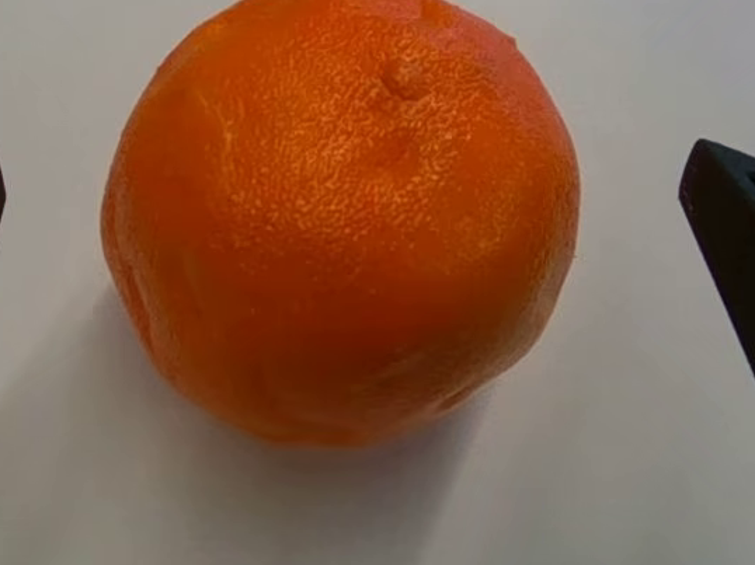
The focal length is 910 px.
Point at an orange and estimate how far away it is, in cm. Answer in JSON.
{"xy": [337, 226], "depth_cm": 11.6}
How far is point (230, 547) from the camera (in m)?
0.161
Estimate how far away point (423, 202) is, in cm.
11.8
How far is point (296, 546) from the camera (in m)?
0.162
